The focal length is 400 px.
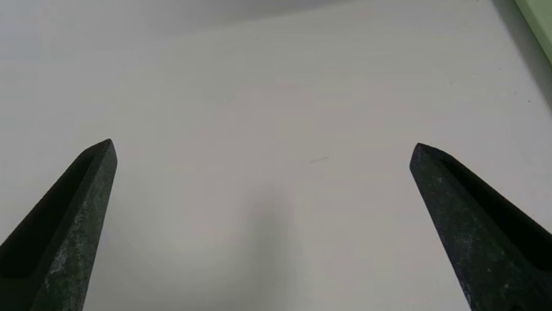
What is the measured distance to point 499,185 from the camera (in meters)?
0.234

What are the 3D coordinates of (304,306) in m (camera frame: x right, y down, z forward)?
(0.015, 0.080, 0.212)

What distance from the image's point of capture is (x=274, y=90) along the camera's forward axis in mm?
274

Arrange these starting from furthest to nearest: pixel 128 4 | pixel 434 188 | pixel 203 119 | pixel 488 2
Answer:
pixel 128 4, pixel 488 2, pixel 203 119, pixel 434 188

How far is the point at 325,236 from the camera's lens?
0.227 meters

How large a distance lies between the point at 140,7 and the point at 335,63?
0.561 feet

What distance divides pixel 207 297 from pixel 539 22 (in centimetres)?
26.4

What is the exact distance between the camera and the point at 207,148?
25.9cm

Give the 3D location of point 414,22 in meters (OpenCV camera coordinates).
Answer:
(0.095, -0.093, 0.290)

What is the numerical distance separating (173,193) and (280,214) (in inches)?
2.74

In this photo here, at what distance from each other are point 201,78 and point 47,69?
0.133m

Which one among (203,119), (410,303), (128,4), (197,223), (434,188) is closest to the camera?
(434,188)

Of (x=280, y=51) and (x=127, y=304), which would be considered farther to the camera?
(x=280, y=51)

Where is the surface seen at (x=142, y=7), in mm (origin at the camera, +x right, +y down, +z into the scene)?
(-112, -124, 324)

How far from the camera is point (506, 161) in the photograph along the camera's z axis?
0.240 metres

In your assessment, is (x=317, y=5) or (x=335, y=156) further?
(x=317, y=5)

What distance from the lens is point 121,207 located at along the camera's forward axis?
245mm

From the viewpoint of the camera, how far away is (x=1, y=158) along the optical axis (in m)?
0.268

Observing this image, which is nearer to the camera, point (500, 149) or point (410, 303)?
point (410, 303)

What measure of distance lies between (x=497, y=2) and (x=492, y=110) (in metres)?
0.089

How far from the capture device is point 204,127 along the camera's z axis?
0.266 metres

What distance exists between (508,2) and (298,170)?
0.622 ft

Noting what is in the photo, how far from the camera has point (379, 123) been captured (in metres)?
0.257
